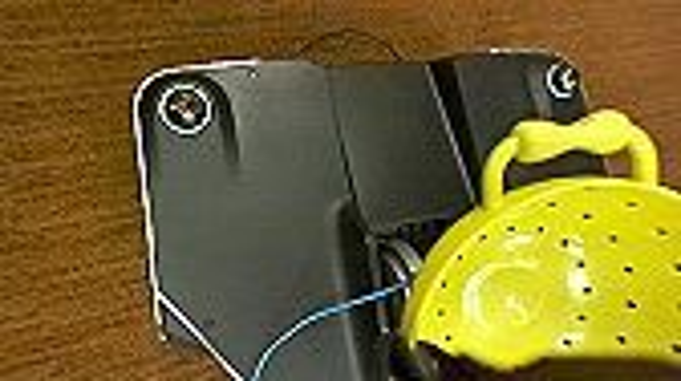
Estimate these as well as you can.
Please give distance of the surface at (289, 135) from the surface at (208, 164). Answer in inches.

about 3.9 inches

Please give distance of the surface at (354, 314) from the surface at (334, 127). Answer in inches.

about 8.7 inches

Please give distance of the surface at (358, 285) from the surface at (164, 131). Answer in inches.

about 10.7 inches

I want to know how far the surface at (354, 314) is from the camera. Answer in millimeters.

about 404 millimeters

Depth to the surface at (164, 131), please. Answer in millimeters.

about 404 millimeters

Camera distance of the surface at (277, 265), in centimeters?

about 40.5 centimeters

